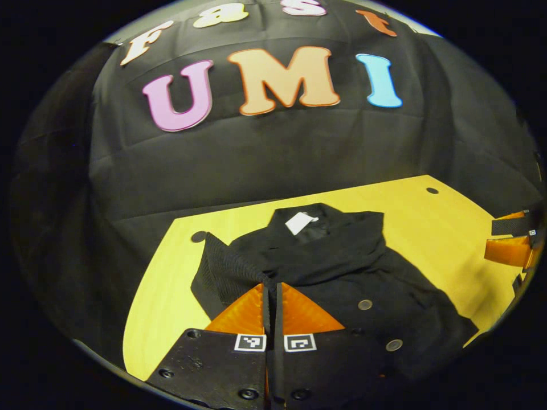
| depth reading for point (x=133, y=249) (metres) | 0.690 |
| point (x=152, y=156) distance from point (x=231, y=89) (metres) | 0.404 |
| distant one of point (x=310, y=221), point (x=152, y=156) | point (x=152, y=156) |
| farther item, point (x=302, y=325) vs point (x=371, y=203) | point (x=371, y=203) |
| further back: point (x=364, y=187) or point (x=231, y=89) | point (x=364, y=187) |
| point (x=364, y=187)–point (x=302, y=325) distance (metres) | 0.614 |
